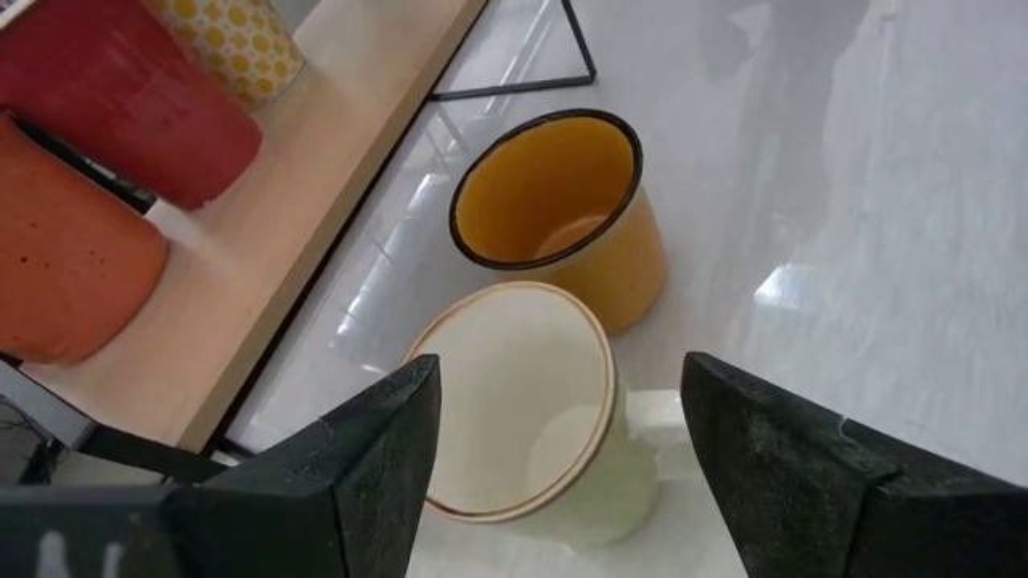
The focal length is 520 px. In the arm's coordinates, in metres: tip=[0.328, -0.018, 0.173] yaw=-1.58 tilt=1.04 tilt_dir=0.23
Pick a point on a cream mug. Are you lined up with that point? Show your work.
Cream mug: pixel (522, 408)
Spot straight below the gripper: (690, 551)
Error right in the picture ≈ -0.039 m
Error up in the picture ≈ 0.032 m
Picture right, in the arm's axes = (cos(yaw), sin(yaw)) = (cos(-1.58), sin(-1.58)) = (-0.009, -1.000)
Picture up, in the arm's axes = (-sin(yaw), cos(yaw)) = (1.000, -0.009)
Move = error right · picture right + error up · picture up = -0.039 · (-0.009, -1.000) + 0.032 · (1.000, -0.009) = (0.032, 0.039) m
Target = tip + move = (0.328, -0.018) + (0.032, 0.039) = (0.360, 0.021) m
Length of the move = √(0.032² + 0.039²) = 0.050 m
Lined up (within 0.02 m)? 0.050 ≥ 0.02, so no
